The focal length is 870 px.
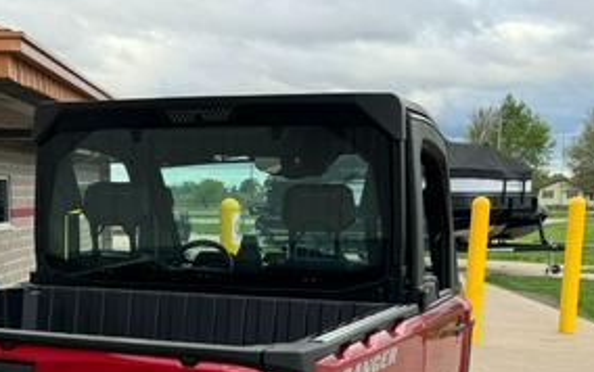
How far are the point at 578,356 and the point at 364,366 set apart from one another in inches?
316

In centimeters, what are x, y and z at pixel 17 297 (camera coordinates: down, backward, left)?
(48, -369, 122)

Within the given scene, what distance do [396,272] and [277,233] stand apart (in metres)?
0.51

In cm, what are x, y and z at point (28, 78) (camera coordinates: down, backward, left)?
(-89, -711, 221)

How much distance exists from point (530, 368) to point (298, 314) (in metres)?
6.40

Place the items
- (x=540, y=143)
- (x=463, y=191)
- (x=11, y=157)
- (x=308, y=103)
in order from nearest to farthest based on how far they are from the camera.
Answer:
(x=308, y=103) → (x=11, y=157) → (x=463, y=191) → (x=540, y=143)

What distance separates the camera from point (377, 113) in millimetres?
3277

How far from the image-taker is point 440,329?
367 cm

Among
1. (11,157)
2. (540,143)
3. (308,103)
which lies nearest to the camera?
(308,103)

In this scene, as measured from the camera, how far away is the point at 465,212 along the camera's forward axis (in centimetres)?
1605

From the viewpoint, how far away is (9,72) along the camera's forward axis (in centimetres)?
668

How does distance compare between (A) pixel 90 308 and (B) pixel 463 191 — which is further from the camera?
(B) pixel 463 191

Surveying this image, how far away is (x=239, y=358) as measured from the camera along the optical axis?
2170 millimetres

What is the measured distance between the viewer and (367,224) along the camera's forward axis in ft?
11.2

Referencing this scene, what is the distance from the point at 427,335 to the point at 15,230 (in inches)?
350

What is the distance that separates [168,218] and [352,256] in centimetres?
80

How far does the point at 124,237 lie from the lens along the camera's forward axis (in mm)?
3689

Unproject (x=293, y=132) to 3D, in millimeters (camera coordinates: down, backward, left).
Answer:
(-202, -3459, 19)

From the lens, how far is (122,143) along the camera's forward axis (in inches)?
143

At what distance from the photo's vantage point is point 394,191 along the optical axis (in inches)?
131

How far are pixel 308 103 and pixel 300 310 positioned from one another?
80 centimetres

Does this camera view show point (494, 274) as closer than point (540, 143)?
Yes
